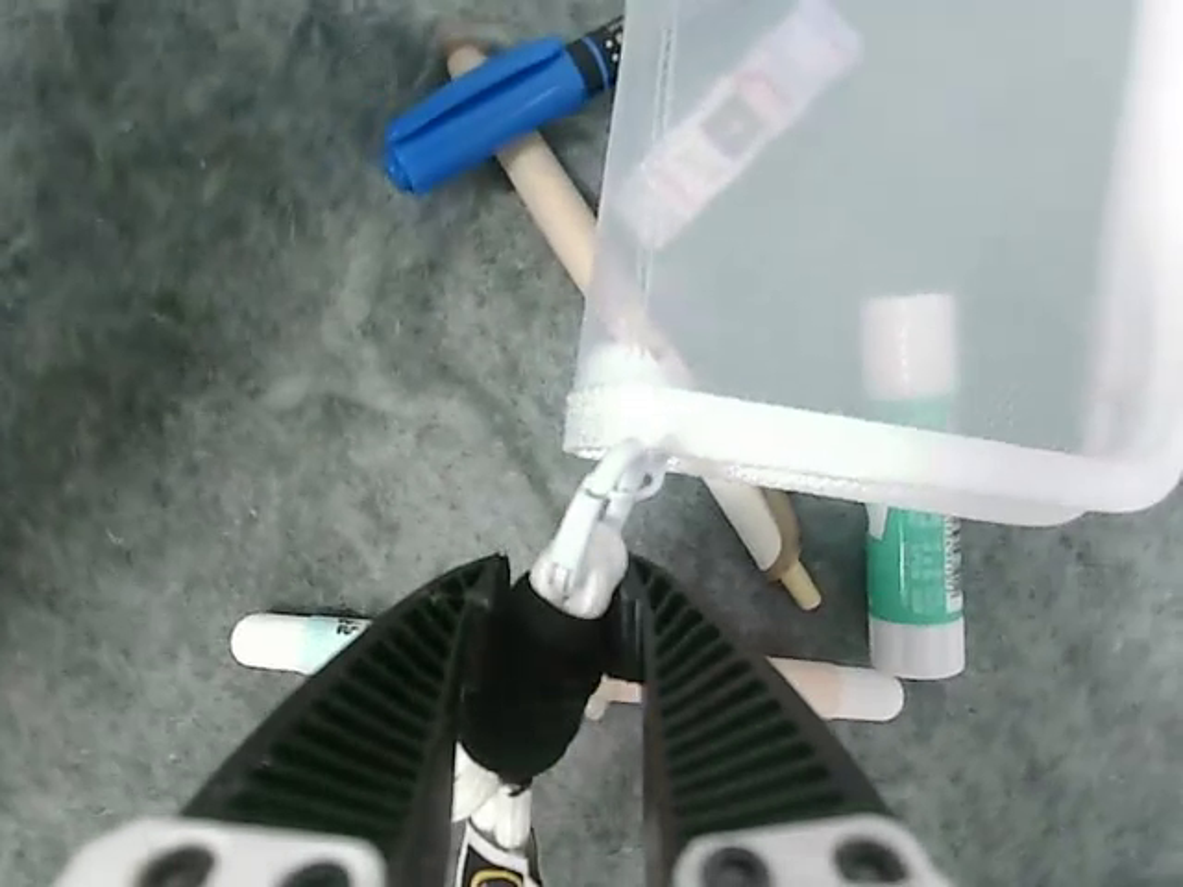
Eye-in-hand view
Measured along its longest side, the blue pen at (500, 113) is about 57 mm.
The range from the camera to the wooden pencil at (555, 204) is 177 mm.
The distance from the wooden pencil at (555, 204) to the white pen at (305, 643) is 107 mm.
